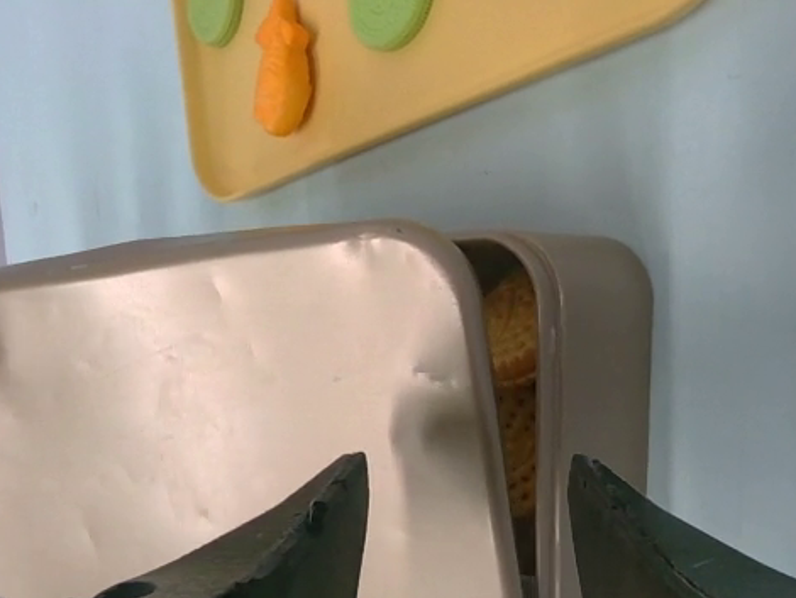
distance left right from fingers to the orange fish cookie at <283, 82> (cm)? Number only. Use signs: + is left.
Answer: +8.3
Are my fingertips within 40 cm of the yellow tray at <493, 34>? (Y/N)
Answer: Y
